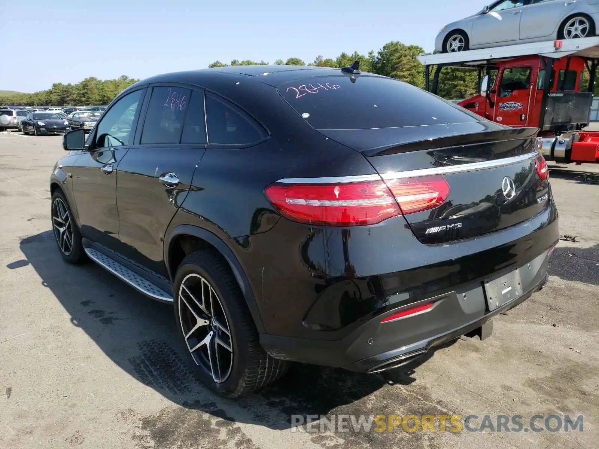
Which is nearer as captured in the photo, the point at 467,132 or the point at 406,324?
the point at 406,324

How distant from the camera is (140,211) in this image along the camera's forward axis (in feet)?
10.7

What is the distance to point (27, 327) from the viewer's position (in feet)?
12.0

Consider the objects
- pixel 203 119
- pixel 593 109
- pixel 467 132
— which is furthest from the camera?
pixel 593 109

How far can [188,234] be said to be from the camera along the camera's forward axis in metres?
2.67

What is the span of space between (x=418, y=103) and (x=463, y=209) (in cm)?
101

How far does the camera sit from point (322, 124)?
238 centimetres

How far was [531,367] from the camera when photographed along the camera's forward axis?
9.62 feet

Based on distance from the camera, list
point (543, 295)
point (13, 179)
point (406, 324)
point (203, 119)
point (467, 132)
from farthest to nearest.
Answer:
1. point (13, 179)
2. point (543, 295)
3. point (203, 119)
4. point (467, 132)
5. point (406, 324)

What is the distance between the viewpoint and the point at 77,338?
136 inches

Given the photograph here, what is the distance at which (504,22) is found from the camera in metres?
10.9

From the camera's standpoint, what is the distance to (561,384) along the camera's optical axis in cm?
275

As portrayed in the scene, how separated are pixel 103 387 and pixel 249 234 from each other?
56.7 inches

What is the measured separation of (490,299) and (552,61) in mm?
9727

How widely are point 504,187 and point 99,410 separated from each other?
2.46 meters

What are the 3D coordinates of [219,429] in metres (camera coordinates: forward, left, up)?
(2.46, 0.42, -1.06)

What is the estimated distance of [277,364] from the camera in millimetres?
2496

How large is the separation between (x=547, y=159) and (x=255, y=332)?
1001 centimetres

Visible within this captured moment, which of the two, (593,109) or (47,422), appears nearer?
(47,422)

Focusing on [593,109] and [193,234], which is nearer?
[193,234]

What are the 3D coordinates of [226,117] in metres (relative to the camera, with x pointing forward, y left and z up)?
(2.71, 0.41, 0.61)

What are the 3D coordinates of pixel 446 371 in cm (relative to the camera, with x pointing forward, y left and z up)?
(291, -90, -90)

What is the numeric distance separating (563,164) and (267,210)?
12867mm
